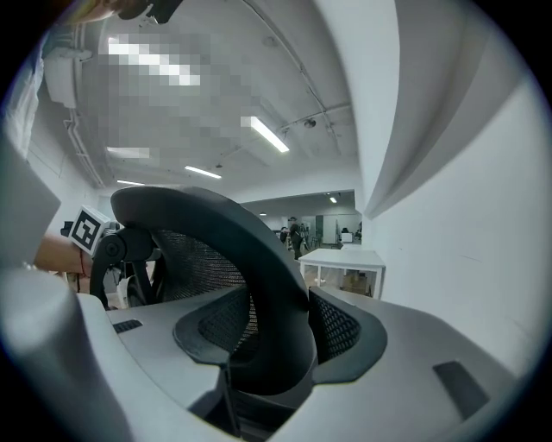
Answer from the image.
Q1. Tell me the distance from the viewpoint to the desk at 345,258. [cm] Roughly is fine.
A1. 150cm

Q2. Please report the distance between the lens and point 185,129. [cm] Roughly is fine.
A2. 250cm

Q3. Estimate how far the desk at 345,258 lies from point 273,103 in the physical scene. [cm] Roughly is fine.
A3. 265cm

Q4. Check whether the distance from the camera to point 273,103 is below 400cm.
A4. yes

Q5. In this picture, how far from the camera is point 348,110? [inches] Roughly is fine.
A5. 62in

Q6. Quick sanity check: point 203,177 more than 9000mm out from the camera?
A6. no

